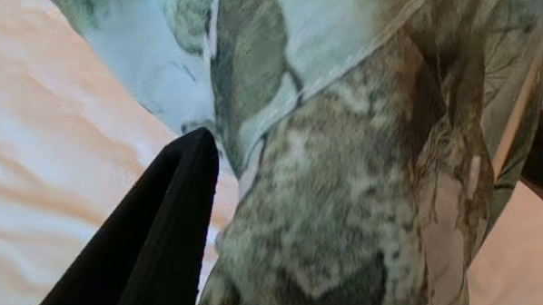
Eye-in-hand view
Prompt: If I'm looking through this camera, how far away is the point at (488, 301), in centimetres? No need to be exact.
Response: 45 cm

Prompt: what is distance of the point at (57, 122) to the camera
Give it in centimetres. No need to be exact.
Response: 54 cm

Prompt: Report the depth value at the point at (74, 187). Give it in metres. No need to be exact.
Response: 0.51 m

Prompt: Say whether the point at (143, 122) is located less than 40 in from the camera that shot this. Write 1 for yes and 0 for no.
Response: 1

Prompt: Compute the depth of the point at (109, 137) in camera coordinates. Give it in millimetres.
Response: 538 mm

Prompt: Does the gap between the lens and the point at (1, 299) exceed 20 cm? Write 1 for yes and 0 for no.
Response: 1

